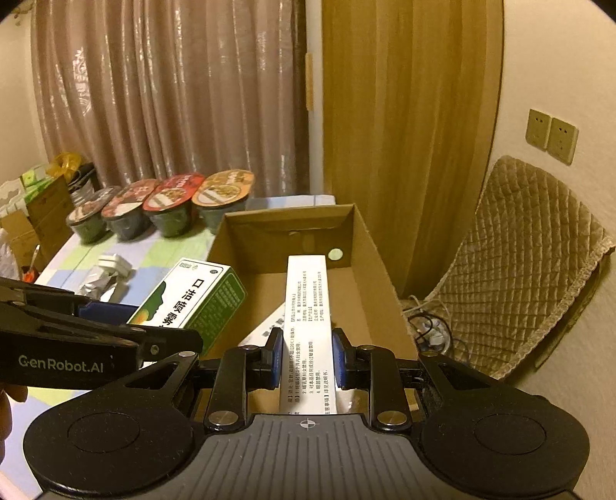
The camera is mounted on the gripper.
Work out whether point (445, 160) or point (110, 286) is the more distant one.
point (445, 160)

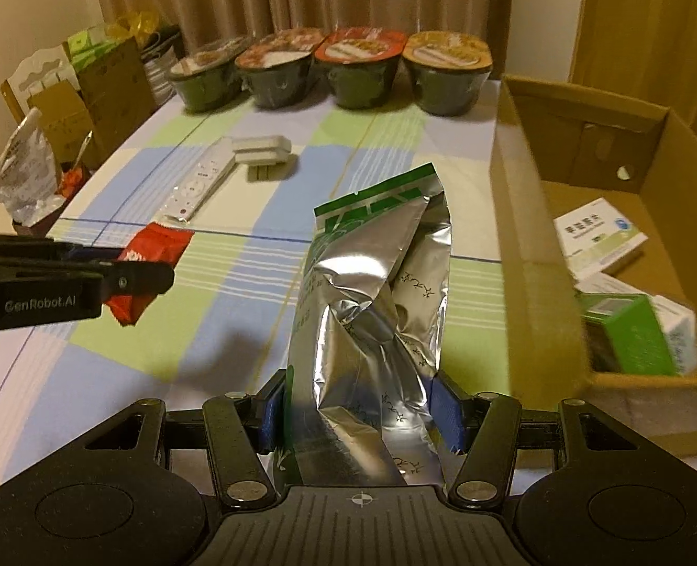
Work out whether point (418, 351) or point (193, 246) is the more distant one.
point (193, 246)

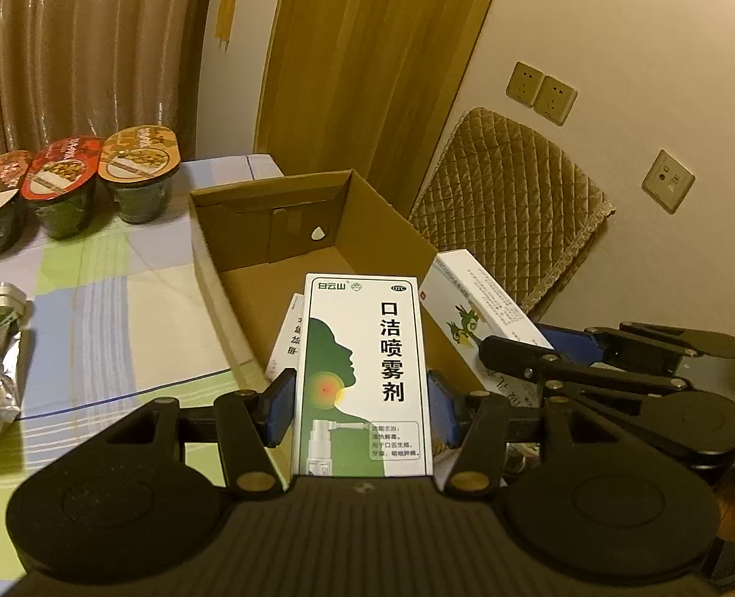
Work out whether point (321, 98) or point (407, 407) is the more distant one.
point (321, 98)

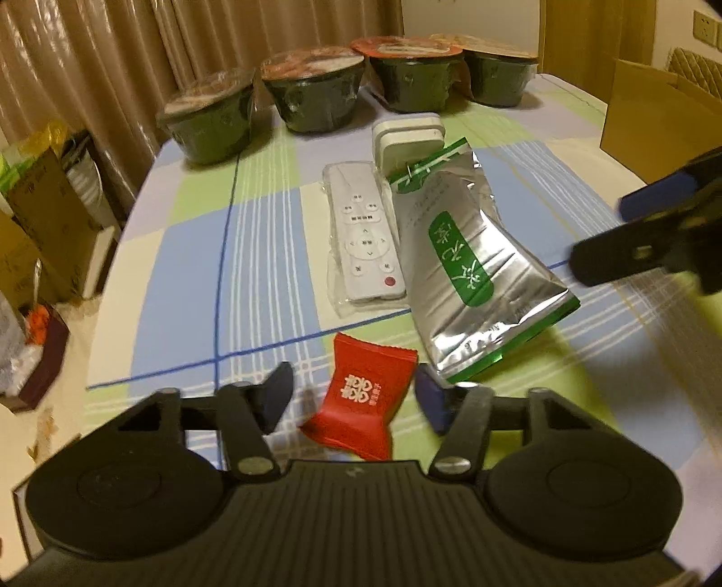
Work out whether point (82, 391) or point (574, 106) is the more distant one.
point (82, 391)

